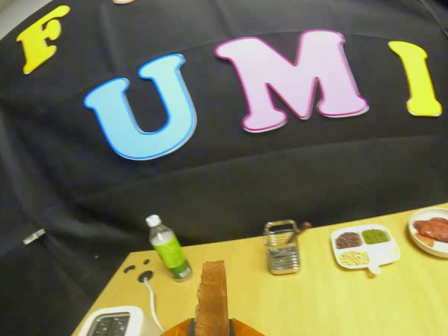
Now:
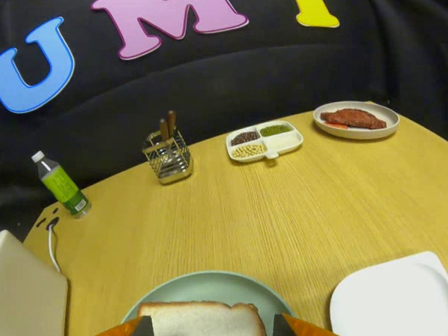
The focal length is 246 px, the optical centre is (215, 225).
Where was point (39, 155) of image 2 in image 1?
[154, 220]
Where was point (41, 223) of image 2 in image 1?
[130, 270]
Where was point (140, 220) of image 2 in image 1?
[252, 307]
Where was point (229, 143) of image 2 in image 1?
[335, 244]
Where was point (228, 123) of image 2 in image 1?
[330, 212]
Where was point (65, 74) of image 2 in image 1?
[184, 130]
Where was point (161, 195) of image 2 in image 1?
[271, 285]
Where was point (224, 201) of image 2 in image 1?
[331, 305]
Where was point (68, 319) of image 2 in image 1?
out of view
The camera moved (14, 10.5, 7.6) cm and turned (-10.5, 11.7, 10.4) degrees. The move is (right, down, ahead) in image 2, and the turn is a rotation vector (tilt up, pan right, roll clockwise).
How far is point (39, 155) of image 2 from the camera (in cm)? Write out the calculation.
In image 1: (154, 220)
Lens distortion: too large to triangulate
Estimated depth ≈ 44.6 cm
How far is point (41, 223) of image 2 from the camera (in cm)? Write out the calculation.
In image 1: (130, 270)
Lens distortion: too large to triangulate
Estimated depth ≈ 64.9 cm
